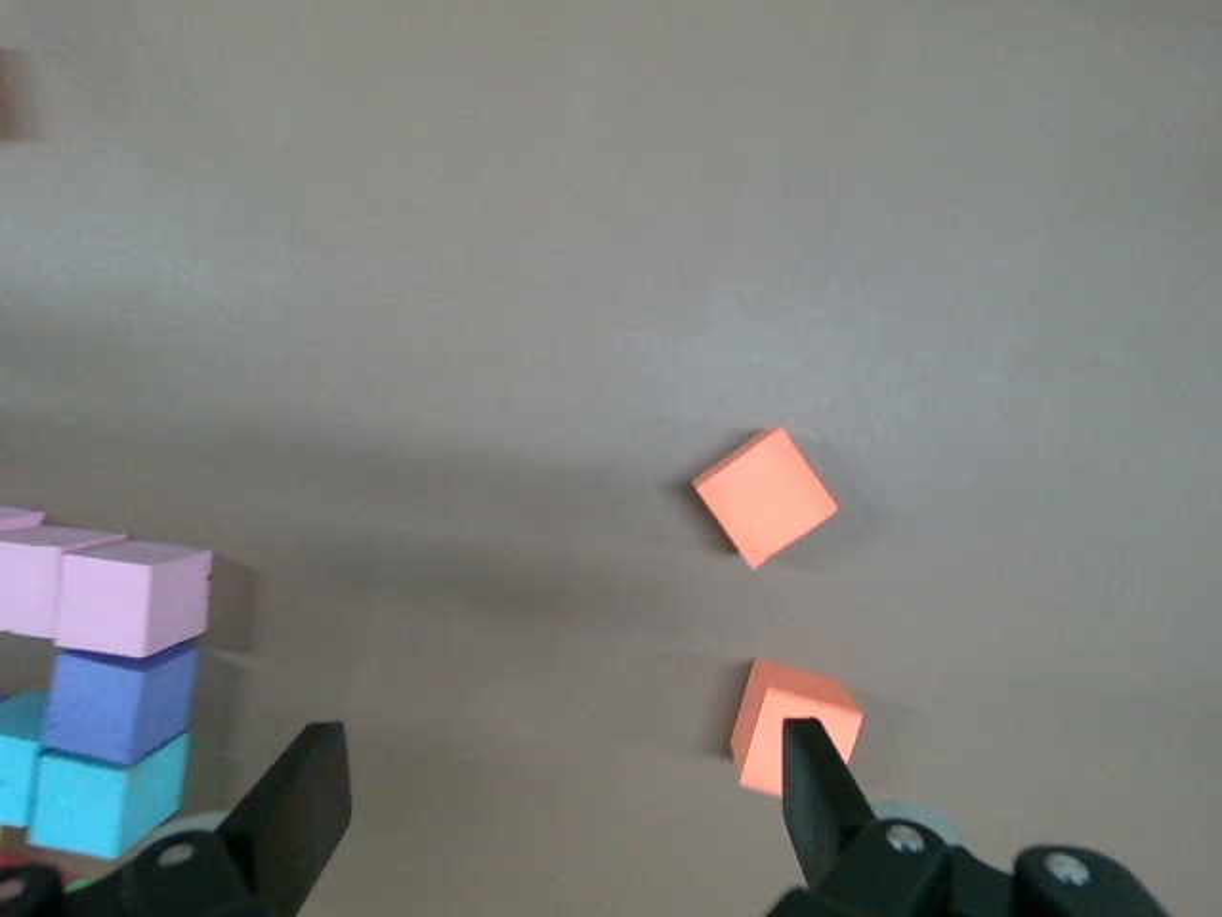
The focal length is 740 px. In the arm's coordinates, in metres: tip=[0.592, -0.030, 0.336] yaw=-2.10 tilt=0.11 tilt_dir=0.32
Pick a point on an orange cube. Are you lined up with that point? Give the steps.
Orange cube: at (760, 491)
Going straight down, the gripper lands at: (635, 527)
Offset right in the picture ~ 0.077 m
Offset up in the picture ~ 0.029 m
Picture right, in the arm's axes = (cos(yaw), sin(yaw)) = (cos(-2.10), sin(-2.10)) = (-0.505, -0.863)
Picture up, in the arm's axes = (-sin(yaw), cos(yaw)) = (0.863, -0.505)
Move = offset right * picture right + offset up * picture up = 0.077 * (-0.505, -0.863) + 0.029 * (0.863, -0.505) = (-0.014, -0.081) m
Target = tip + move = (0.592, -0.030) + (-0.014, -0.081) = (0.578, -0.111) m
Distance to move = sqrt((-0.014)**2 + (-0.081)**2) = 0.082 m
Lined up (within 0.02 m)? 0.082 >= 0.02, so no
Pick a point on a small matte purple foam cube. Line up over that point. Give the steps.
Small matte purple foam cube: at (134, 597)
Going straight down, the gripper lands at: (635, 527)
Offset right in the picture ~ -0.311 m
Offset up in the picture ~ -0.035 m
Picture right, in the arm's axes = (cos(yaw), sin(yaw)) = (cos(-2.10), sin(-2.10)) = (-0.505, -0.863)
Picture up, in the arm's axes = (-sin(yaw), cos(yaw)) = (0.863, -0.505)
Move = offset right * picture right + offset up * picture up = -0.311 * (-0.505, -0.863) + (-0.035) * (0.863, -0.505) = (0.127, 0.286) m
Target = tip + move = (0.592, -0.030) + (0.127, 0.286) = (0.719, 0.256) m
Distance to move = sqrt(0.127**2 + 0.286**2) = 0.313 m
Lined up already (within 0.02 m)? 0.313 >= 0.02, so no
